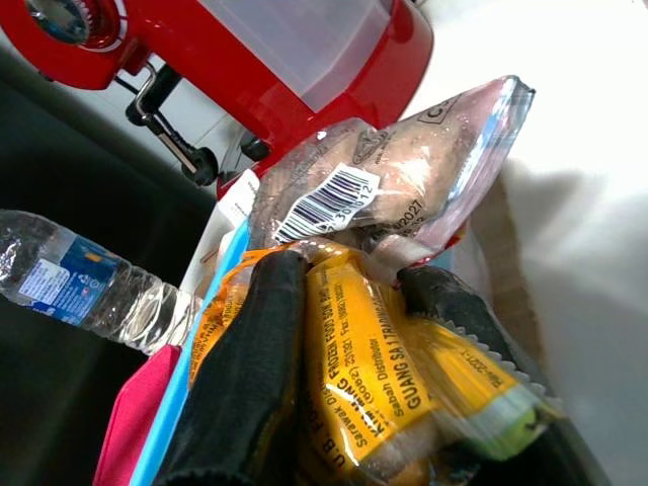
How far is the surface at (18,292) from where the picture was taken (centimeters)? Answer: 27.7
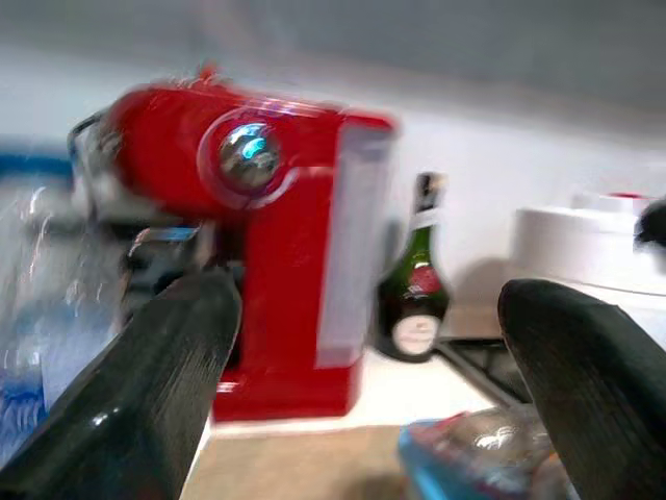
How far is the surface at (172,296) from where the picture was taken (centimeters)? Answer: 7.8
